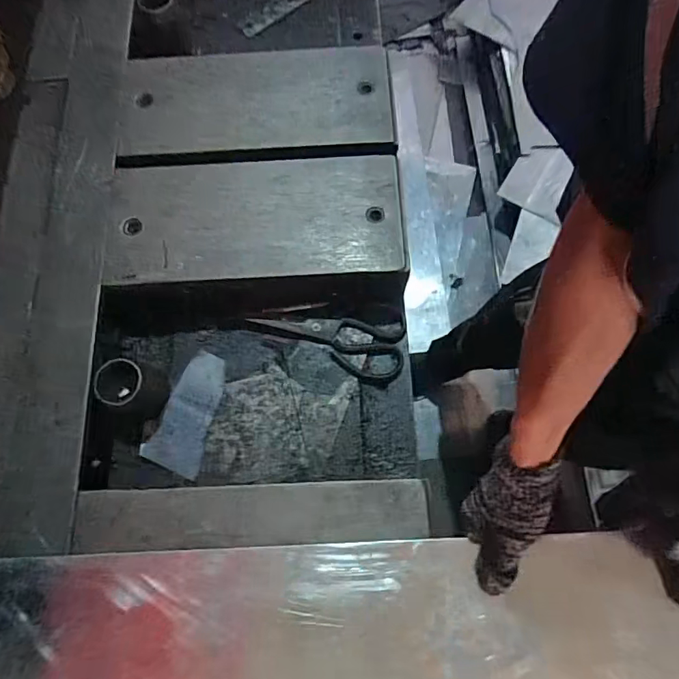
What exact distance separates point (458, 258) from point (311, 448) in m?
1.016

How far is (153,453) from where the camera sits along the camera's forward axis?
0.593m

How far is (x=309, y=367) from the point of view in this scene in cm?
62.3

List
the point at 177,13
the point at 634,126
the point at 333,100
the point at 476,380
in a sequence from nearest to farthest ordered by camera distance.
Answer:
1. the point at 634,126
2. the point at 333,100
3. the point at 177,13
4. the point at 476,380

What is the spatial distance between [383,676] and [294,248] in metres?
0.454

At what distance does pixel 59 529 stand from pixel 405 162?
4.532 ft

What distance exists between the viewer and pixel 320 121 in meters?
0.646

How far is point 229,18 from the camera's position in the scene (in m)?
0.796

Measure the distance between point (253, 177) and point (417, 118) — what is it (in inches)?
45.13

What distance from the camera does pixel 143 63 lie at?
2.227 ft

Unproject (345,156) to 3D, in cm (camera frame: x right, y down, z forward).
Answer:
(0.7, -23.6, 62.2)

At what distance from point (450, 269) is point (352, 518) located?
3.503ft

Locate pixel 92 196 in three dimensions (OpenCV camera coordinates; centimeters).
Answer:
(-31.1, -18.0, 60.8)

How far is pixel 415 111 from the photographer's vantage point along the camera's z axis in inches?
62.35

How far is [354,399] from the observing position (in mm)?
610

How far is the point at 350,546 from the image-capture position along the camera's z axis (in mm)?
485

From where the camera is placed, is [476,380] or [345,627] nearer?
[345,627]

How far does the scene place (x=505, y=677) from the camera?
1.473 ft

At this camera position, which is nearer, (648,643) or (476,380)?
(648,643)

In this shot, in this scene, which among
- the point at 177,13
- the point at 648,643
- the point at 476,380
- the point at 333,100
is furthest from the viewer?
the point at 476,380

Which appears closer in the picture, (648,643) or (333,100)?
(648,643)

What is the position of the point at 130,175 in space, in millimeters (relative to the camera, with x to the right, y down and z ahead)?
(-268, -211, 619)

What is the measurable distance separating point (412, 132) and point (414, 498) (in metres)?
1.358
